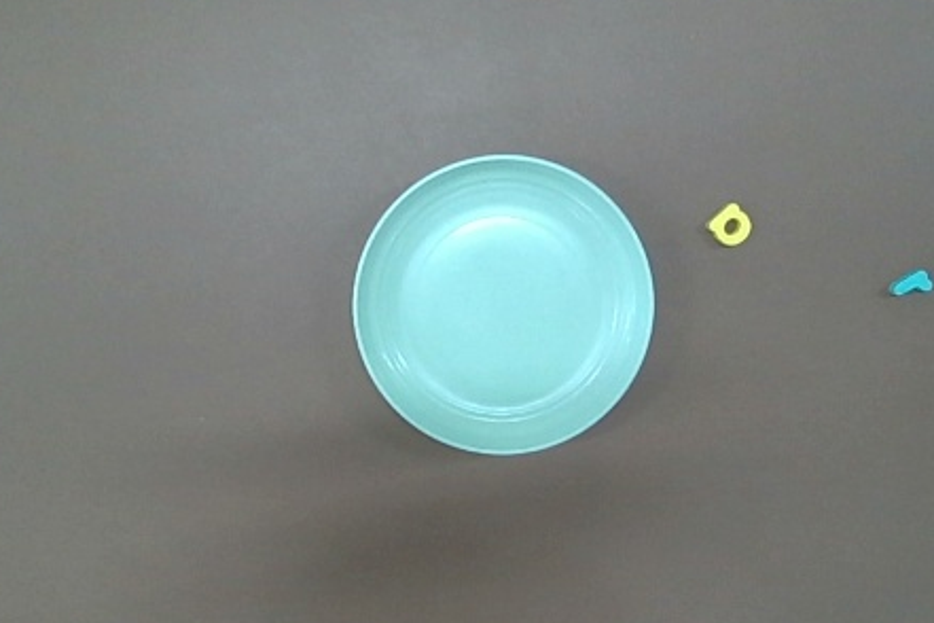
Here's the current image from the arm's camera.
object width the green plate = 196 millimeters
